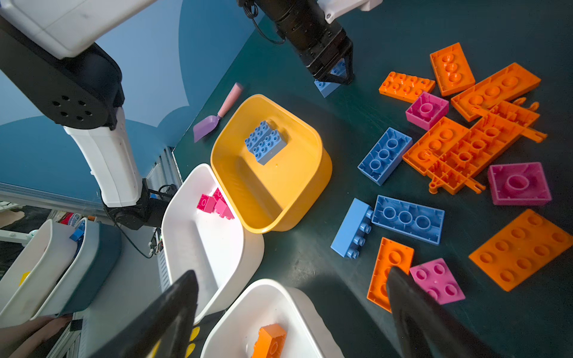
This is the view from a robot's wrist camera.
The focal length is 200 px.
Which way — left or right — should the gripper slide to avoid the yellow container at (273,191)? Right.
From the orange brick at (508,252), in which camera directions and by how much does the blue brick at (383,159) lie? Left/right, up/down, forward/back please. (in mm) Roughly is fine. 72 mm left; 78 mm up; 78 mm forward.
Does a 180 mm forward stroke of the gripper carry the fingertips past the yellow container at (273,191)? Nope.
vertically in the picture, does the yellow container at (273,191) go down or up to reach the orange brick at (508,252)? Down.
